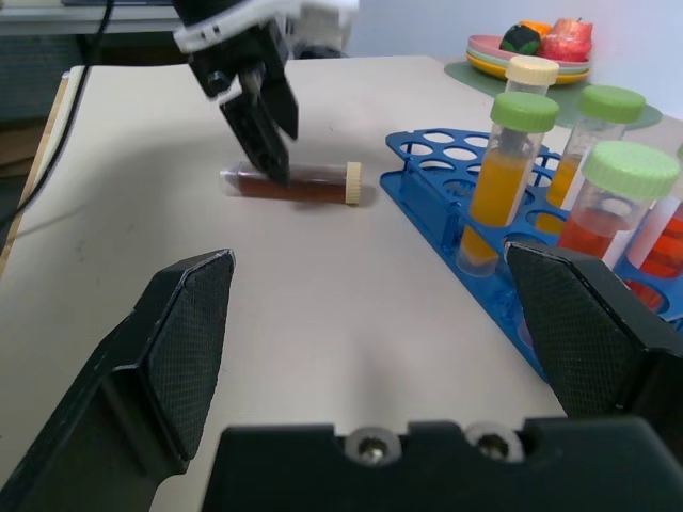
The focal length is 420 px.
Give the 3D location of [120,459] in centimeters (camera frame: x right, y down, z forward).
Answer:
(-3.1, 2.9, 6.1)

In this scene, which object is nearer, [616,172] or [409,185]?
[616,172]

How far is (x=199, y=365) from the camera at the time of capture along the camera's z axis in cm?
7.8

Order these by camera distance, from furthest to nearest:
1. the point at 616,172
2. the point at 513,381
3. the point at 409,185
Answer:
1. the point at 409,185
2. the point at 513,381
3. the point at 616,172

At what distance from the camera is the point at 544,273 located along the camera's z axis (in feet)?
0.281

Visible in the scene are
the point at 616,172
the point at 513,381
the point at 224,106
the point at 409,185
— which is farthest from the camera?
the point at 409,185

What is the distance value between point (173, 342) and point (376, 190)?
310 millimetres

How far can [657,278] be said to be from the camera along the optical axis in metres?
0.225

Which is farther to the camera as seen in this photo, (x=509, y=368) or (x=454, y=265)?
(x=454, y=265)

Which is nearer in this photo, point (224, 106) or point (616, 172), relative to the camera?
point (616, 172)

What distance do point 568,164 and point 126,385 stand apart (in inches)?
10.86

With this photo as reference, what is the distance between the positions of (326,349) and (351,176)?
0.529 ft

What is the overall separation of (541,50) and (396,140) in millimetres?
448

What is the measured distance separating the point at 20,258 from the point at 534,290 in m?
0.300

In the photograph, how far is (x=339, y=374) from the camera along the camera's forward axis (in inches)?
8.35

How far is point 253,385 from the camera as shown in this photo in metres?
0.204

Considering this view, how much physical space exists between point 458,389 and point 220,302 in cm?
15.5

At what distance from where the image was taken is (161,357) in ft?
0.213

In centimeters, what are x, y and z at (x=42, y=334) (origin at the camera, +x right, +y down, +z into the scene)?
(-15.5, 4.1, 22.0)

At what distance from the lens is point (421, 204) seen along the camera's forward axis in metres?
0.330

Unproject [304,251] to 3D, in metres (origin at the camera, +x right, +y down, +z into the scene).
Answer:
(-0.022, -0.003, 0.290)

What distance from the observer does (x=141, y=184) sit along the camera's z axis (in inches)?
13.61

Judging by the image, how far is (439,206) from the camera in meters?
0.316
